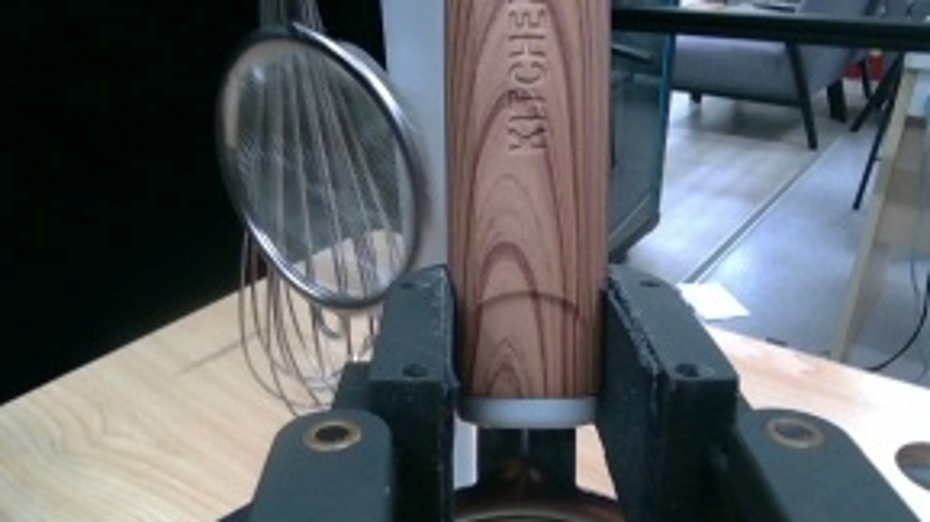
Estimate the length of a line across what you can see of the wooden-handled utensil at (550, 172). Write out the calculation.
Actual size ≈ 2.2 cm
Endpoints: (448, 172), (606, 172)
Apparent size = 606 - 448 = 158 px
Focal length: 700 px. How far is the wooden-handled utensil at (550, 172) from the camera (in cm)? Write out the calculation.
Distance = focal length × actual size / apparent size = 700 × 2.2 / 158 = 9.7 cm
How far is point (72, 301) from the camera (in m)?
1.15
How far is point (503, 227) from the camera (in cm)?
9.7
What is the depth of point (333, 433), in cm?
7.3
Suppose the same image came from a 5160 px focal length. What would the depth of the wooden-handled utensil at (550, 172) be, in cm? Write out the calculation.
Distance = focal length × actual size / apparent size = 5160 × 2.2 / 158 = 71.8 cm
